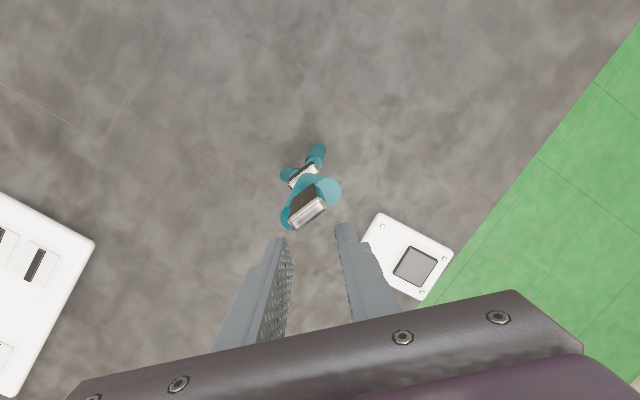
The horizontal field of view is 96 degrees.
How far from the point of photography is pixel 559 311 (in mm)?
1315

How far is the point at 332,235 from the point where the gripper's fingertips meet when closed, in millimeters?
240

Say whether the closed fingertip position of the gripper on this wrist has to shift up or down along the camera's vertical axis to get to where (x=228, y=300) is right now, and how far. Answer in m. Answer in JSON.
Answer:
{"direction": "down", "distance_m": 0.121}

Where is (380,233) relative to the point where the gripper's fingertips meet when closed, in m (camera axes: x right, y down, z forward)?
(0.089, 0.017, 0.226)

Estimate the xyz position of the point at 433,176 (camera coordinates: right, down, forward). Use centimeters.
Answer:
(15.9, -3.3, 40.8)

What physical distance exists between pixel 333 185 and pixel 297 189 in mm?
39

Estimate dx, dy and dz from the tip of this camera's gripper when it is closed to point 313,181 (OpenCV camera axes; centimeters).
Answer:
(0.0, -4.1, -0.9)

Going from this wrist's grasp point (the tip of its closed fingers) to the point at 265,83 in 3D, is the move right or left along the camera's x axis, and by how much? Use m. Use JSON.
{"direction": "left", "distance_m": 0.066}

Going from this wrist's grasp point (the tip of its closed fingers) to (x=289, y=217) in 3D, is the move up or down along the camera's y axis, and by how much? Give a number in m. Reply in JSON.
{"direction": "up", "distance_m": 0.022}

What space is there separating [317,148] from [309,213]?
9.56 inches

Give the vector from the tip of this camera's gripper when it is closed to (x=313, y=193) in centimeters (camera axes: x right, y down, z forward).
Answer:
(0.1, -3.3, -4.2)

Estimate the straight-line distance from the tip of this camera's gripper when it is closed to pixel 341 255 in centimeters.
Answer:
5.0

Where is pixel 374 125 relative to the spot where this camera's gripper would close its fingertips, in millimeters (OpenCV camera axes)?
(77, -130, 208)

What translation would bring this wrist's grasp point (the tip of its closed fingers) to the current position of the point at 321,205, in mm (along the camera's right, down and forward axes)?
(5, -28, -53)

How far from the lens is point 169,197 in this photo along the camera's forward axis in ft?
1.324

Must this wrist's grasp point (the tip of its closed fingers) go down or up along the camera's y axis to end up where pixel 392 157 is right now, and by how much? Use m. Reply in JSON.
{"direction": "up", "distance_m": 0.089}

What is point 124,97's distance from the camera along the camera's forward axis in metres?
0.375

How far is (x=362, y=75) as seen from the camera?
377 mm

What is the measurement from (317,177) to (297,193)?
17 mm

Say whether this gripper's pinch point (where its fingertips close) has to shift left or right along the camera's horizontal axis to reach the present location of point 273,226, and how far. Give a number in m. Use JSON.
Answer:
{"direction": "left", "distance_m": 0.063}
